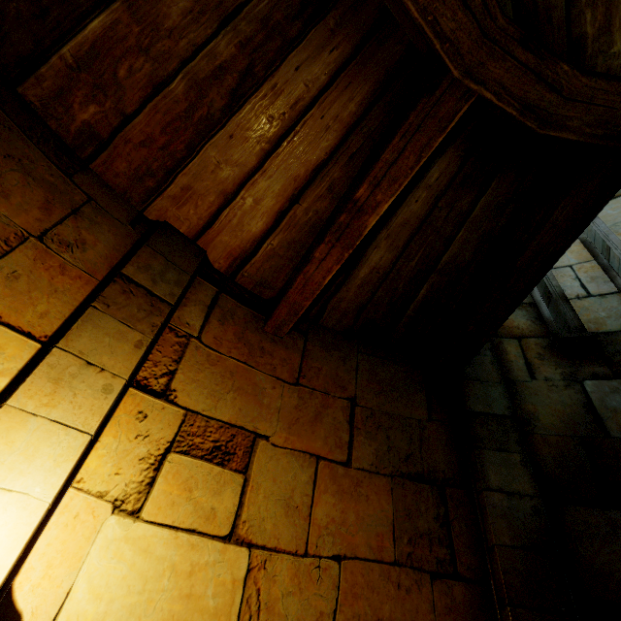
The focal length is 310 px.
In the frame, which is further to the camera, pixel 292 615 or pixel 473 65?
pixel 292 615

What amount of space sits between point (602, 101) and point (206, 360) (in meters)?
3.01

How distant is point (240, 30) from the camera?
1863mm

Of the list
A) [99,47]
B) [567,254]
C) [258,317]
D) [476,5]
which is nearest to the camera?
[476,5]

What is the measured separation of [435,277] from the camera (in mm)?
2979

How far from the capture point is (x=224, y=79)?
80.8 inches

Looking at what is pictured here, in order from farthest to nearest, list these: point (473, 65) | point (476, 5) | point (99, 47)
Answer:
point (99, 47) → point (473, 65) → point (476, 5)

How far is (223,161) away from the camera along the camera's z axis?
2.45 meters

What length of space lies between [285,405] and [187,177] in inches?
85.9

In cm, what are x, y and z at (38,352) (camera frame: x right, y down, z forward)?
(-167, 26, 191)

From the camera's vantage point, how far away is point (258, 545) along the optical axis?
86.9 inches

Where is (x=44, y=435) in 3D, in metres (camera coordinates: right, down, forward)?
(-1.48, 0.69, 1.72)

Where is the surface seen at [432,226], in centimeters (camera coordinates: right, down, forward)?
(102, -70, 260)

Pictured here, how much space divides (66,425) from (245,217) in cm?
198

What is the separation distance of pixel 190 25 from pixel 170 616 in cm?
350

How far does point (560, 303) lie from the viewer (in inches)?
162

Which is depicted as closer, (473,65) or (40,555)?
(473,65)

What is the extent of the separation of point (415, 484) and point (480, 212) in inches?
94.8

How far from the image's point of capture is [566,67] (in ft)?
4.70

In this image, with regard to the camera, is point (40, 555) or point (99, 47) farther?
point (99, 47)

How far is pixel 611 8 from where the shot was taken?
4.64 feet

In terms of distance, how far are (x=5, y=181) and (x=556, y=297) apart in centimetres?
584

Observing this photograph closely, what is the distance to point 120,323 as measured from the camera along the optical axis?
2260 millimetres
